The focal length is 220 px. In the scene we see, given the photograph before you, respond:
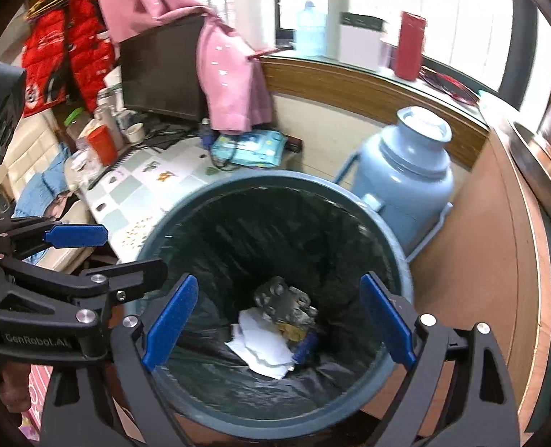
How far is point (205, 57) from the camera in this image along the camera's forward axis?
15.21 inches

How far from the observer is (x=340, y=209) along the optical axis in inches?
9.27

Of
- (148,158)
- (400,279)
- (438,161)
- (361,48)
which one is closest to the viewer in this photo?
(400,279)

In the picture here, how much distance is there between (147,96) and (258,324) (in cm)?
74.6

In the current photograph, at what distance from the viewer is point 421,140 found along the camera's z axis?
19.6 cm

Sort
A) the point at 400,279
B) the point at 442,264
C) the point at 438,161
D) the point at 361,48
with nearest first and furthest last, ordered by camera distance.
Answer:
the point at 400,279
the point at 438,161
the point at 442,264
the point at 361,48

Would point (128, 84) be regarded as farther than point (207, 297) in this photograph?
Yes

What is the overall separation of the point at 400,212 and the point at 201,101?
0.519m

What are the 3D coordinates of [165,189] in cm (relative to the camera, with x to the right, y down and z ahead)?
(-27.4, -8.2, 50.1)

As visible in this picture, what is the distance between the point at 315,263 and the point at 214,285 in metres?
0.157

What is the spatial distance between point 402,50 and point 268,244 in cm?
43.2

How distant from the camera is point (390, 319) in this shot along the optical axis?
0.079 m

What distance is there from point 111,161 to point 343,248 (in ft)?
2.594

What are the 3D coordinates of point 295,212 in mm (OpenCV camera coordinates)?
(24, -14, 271)

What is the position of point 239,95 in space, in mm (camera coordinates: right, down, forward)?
(-76, -266, 405)

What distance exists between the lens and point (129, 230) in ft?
1.396

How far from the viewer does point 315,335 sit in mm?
349

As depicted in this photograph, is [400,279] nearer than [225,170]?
Yes

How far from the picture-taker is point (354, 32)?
0.902 feet

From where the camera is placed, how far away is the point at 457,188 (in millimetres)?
320

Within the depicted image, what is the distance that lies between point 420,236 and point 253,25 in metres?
0.563

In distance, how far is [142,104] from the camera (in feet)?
1.954

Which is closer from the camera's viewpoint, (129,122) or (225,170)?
(225,170)
